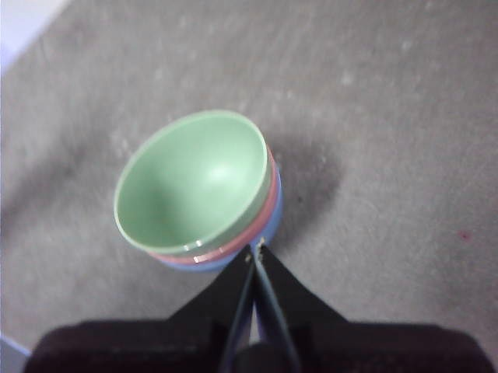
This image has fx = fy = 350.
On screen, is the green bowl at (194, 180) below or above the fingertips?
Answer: above
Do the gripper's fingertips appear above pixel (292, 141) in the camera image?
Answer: no
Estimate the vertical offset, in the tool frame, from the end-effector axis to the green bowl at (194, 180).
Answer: down 6.3 cm
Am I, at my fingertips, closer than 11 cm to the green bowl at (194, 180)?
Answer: no
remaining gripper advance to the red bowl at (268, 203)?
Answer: 16.1 cm
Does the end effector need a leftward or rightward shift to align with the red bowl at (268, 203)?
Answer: right
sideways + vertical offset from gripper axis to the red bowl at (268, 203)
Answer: right 1.2 cm, then down 5.2 cm
